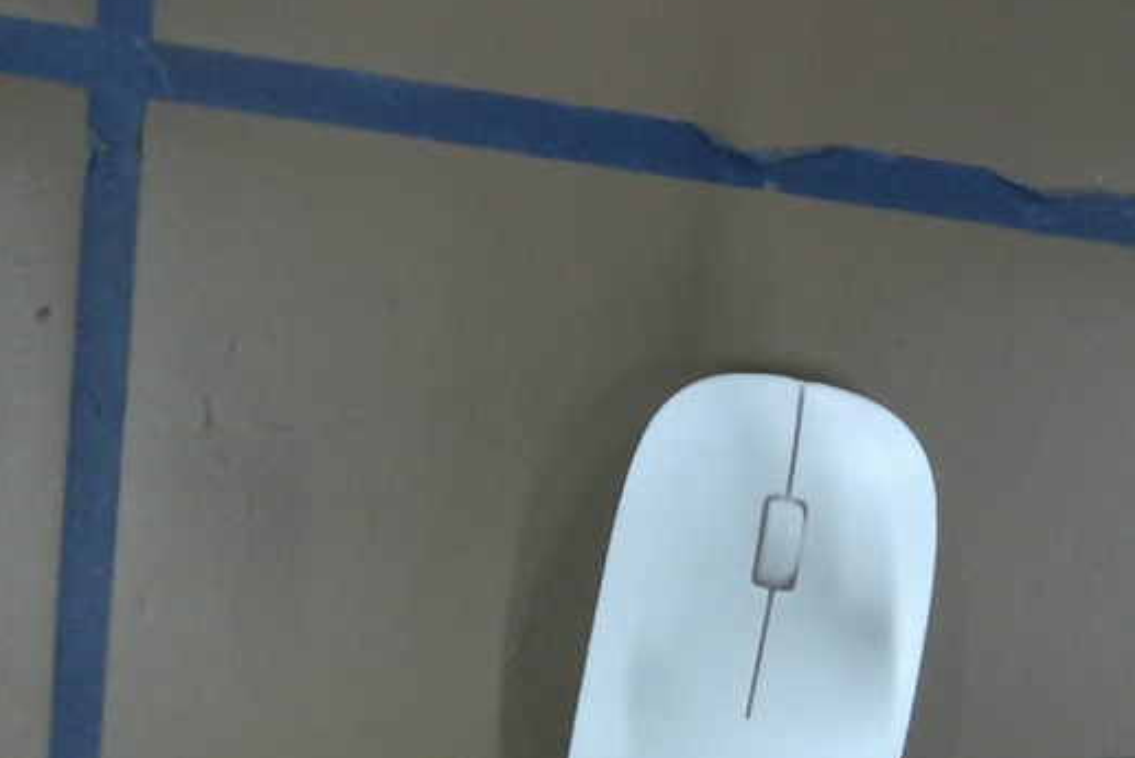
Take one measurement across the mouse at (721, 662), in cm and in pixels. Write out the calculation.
Actual size ≈ 5.7 cm
Edges: (591, 637), (912, 700)
Size in the image = √((912 − 591)² + (700 − 637)²) = 327 px
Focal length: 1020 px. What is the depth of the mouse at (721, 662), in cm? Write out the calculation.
Distance = focal length × actual size ÷ size in the image = 1020 × 5.7 ÷ 327 = 17.8 cm
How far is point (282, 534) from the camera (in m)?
0.192
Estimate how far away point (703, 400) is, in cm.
17.7
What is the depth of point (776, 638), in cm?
17.3
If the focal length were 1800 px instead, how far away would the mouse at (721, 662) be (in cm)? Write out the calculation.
Distance = focal length × actual size ÷ size in the image = 1800 × 5.7 ÷ 327 = 31.4 cm
